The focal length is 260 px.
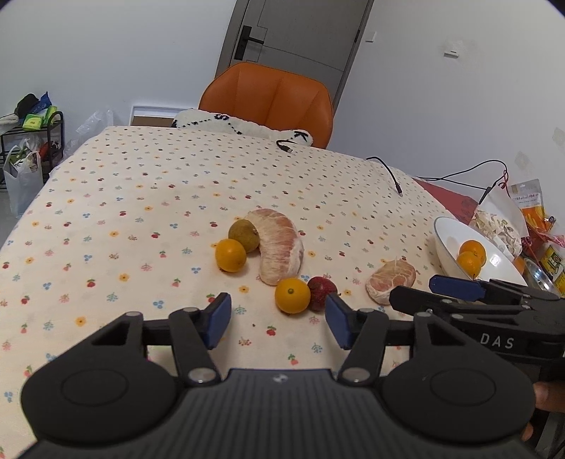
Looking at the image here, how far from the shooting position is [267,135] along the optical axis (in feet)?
2.740

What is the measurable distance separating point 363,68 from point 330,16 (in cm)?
44.3

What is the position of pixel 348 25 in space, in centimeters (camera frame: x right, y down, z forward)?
(47.1, -146.3, 134.5)

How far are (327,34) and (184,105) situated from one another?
1068 millimetres

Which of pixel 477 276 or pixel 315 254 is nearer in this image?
pixel 315 254

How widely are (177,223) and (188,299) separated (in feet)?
0.287

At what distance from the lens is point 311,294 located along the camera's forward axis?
0.186 metres

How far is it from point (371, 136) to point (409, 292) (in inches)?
58.39

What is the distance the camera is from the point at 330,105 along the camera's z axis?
2.761 ft

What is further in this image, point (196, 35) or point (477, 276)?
point (196, 35)

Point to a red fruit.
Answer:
[320,290]

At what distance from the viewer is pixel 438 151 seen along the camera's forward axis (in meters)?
1.006

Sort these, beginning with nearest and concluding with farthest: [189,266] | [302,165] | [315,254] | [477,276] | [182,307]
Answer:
[182,307]
[189,266]
[315,254]
[477,276]
[302,165]

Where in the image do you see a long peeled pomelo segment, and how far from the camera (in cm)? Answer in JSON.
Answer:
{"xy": [279, 245], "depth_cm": 21.9}

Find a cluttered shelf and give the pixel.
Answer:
(32,141)

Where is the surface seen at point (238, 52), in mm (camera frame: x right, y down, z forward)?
(-258, -1131, 1316)

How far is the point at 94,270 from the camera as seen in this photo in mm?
158

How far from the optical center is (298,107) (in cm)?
87.2

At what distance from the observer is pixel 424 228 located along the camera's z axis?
1.277ft

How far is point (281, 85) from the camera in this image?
2.841ft

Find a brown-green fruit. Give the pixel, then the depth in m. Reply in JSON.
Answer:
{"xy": [244, 236], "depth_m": 0.211}
